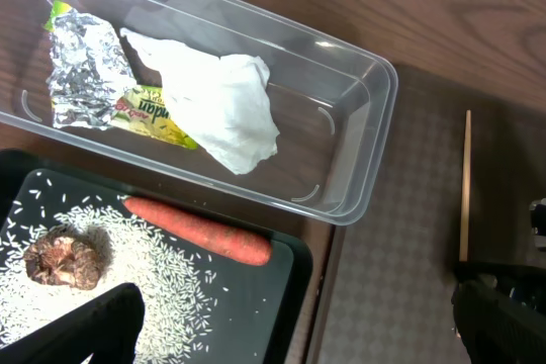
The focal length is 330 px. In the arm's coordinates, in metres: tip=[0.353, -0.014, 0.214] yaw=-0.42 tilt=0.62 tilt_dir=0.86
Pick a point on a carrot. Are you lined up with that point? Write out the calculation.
Carrot: pixel (231, 242)
Going straight down, the gripper lands at: (253, 250)
Gap right in the image ~ -0.019 m
Gap up in the image ~ 0.007 m
Image right, in the arm's axes = (cos(yaw), sin(yaw)) = (cos(-0.42), sin(-0.42)) = (0.913, -0.408)
Image up, in the arm's axes = (-sin(yaw), cos(yaw)) = (0.408, 0.913)
Move = gap right * image right + gap up * image up = -0.019 * (0.913, -0.408) + 0.007 * (0.408, 0.913) = (-0.014, 0.014) m
Goal = tip + move = (0.353, -0.014) + (-0.014, 0.014) = (0.339, 0.000) m
Length of the move = sqrt((-0.014)**2 + 0.014**2) = 0.01980 m
Lined up (within 0.02 m)? 0.01980 < 0.02, so yes
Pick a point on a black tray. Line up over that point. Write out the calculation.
Black tray: pixel (249, 339)
Going straight down, the gripper lands at: (253, 250)
Gap right in the image ~ 0.000 m
Gap up in the image ~ -0.082 m
Image right, in the arm's axes = (cos(yaw), sin(yaw)) = (cos(-0.42), sin(-0.42)) = (0.913, -0.408)
Image up, in the arm's axes = (-sin(yaw), cos(yaw)) = (0.408, 0.913)
Move = gap right * image right + gap up * image up = 0.000 * (0.913, -0.408) + (-0.082) * (0.408, 0.913) = (-0.033, -0.075) m
Goal = tip + move = (0.353, -0.014) + (-0.033, -0.075) = (0.320, -0.089) m
Length of the move = sqrt((-0.033)**2 + (-0.075)**2) = 0.082 m
Already lined up (within 0.02 m)? 0.082 >= 0.02, so no
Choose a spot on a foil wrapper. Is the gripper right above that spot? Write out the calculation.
Foil wrapper: pixel (91, 79)
Going straight down, the gripper lands at: (253, 250)
Gap right in the image ~ -0.144 m
Gap up in the image ~ 0.145 m
Image right, in the arm's axes = (cos(yaw), sin(yaw)) = (cos(-0.42), sin(-0.42)) = (0.913, -0.408)
Image up, in the arm's axes = (-sin(yaw), cos(yaw)) = (0.408, 0.913)
Move = gap right * image right + gap up * image up = -0.144 * (0.913, -0.408) + 0.145 * (0.408, 0.913) = (-0.072, 0.191) m
Goal = tip + move = (0.353, -0.014) + (-0.072, 0.191) = (0.281, 0.177) m
Length of the move = sqrt((-0.072)**2 + 0.191**2) = 0.204 m
Lined up (within 0.02 m)? 0.204 >= 0.02, so no
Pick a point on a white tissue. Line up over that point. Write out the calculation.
White tissue: pixel (214, 97)
Going straight down, the gripper lands at: (253, 250)
Gap right in the image ~ -0.039 m
Gap up in the image ~ 0.133 m
Image right, in the arm's axes = (cos(yaw), sin(yaw)) = (cos(-0.42), sin(-0.42)) = (0.913, -0.408)
Image up, in the arm's axes = (-sin(yaw), cos(yaw)) = (0.408, 0.913)
Move = gap right * image right + gap up * image up = -0.039 * (0.913, -0.408) + 0.133 * (0.408, 0.913) = (0.019, 0.137) m
Goal = tip + move = (0.353, -0.014) + (0.019, 0.137) = (0.372, 0.123) m
Length of the move = sqrt(0.019**2 + 0.137**2) = 0.138 m
Already lined up (within 0.02 m)? 0.138 >= 0.02, so no
